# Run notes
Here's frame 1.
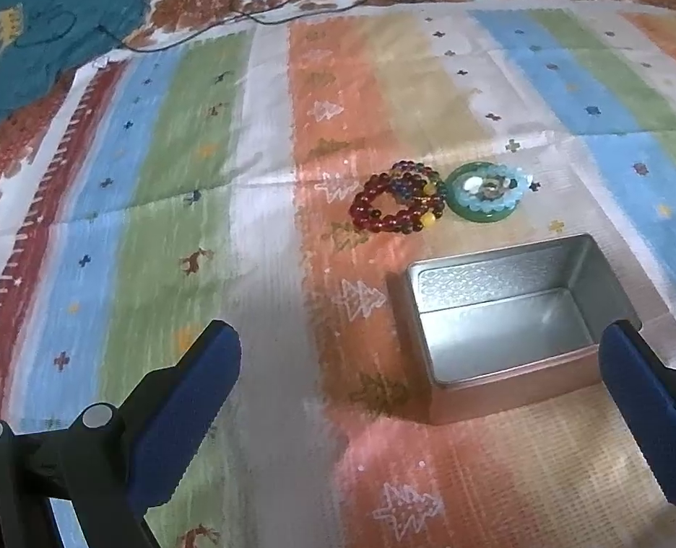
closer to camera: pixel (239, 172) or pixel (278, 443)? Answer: Pixel (278, 443)
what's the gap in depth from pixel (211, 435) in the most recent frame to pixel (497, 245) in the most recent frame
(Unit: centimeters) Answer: Around 7.9 centimetres
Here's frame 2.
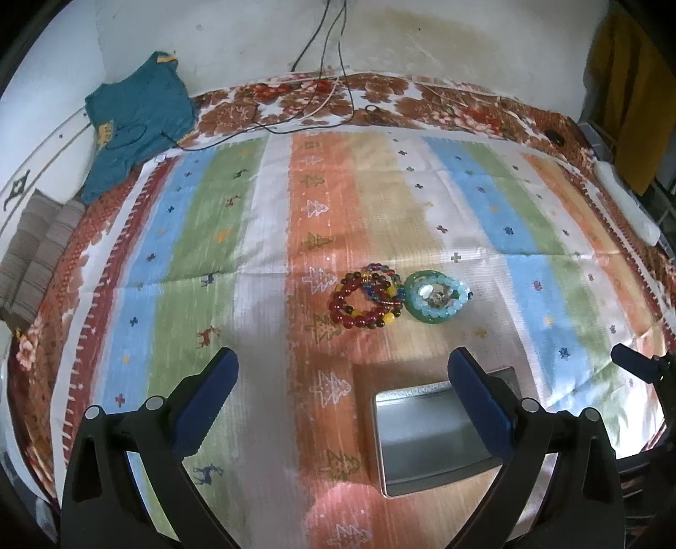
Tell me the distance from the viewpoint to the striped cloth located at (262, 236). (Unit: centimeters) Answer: Around 35.6 centimetres
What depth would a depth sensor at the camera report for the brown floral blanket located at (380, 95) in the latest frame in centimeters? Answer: Around 65.0 centimetres
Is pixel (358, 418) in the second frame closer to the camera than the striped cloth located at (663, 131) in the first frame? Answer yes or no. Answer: Yes
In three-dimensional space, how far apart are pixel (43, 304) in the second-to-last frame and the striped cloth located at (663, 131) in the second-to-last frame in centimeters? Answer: Around 72.8 centimetres
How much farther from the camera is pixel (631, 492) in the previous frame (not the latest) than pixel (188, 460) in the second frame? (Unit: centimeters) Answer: 3.3 centimetres
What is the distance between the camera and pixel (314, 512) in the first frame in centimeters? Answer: Around 24.7 centimetres
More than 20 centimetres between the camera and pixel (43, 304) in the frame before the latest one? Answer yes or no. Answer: Yes
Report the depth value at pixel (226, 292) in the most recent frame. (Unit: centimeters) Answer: Around 30.0 centimetres
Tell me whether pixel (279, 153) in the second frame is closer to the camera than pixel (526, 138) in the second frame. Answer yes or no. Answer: Yes
